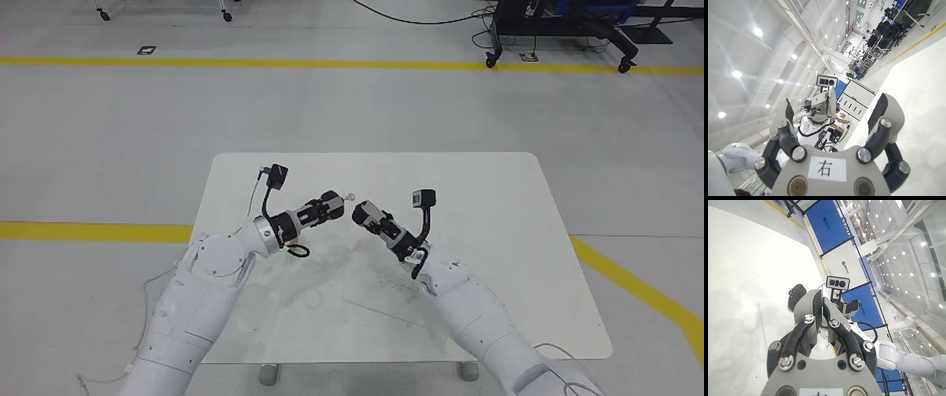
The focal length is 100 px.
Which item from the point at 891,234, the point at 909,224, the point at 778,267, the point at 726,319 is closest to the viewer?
the point at 726,319

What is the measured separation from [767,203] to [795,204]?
1192 mm

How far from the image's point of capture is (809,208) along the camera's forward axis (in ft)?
9.371

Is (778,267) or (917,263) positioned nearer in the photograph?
(778,267)

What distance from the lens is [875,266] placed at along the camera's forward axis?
6.396 meters

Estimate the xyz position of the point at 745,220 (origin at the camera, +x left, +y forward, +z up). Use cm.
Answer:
(26.3, 27.7, 25.1)

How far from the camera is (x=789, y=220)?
203.3 cm

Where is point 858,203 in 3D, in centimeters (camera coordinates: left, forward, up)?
(-189.5, 536.0, 559.0)

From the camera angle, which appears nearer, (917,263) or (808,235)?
(808,235)

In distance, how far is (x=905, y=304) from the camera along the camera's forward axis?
5.859 meters

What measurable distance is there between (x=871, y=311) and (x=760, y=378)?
131.11 inches

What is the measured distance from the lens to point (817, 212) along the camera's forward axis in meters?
2.831

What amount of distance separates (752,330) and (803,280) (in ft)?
1.067

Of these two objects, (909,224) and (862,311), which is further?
(909,224)

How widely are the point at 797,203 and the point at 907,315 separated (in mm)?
6850

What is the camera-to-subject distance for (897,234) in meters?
4.571

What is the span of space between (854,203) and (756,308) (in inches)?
311.03

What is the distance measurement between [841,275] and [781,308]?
9.838 ft

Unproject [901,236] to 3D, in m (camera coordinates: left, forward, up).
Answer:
(-3.731, 4.618, 3.070)

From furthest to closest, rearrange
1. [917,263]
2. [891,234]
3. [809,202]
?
[891,234], [917,263], [809,202]

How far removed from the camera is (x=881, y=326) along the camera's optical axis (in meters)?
3.061

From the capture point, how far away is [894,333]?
5426mm

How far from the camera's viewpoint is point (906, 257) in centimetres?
482.9
